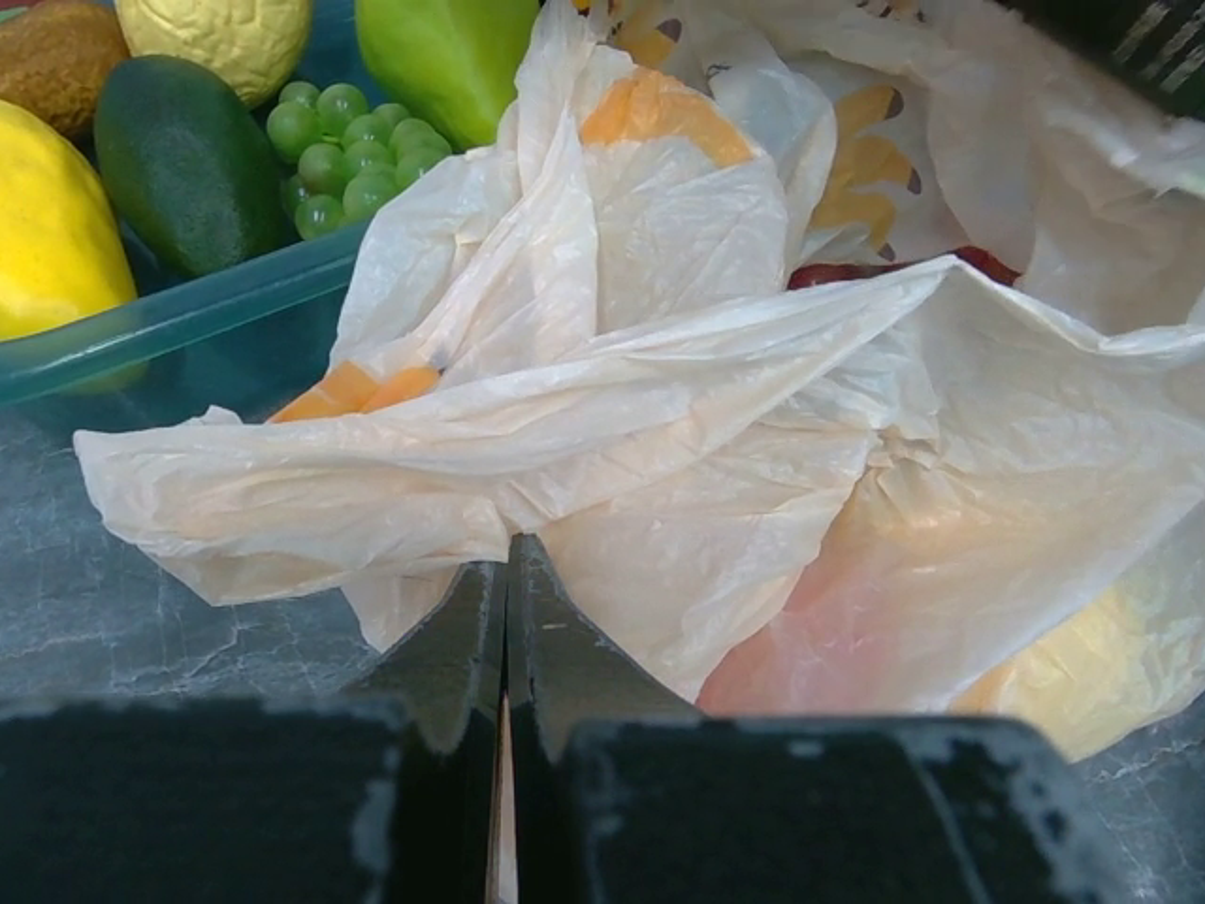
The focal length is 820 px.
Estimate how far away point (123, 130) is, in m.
0.267
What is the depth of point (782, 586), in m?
0.150
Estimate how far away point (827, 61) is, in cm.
19.8
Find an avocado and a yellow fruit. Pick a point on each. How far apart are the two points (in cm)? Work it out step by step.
Avocado: at (183, 149), depth ≈ 26.3 cm
Yellow fruit: at (240, 36), depth ≈ 30.0 cm
Gap across the image ≈ 5.6 cm
Depth gap = 30.0 − 26.3 = 3.7 cm
Total distance = √(gap across the image² + depth gap²) = √(5.6² + 3.7²) = 6.7 cm
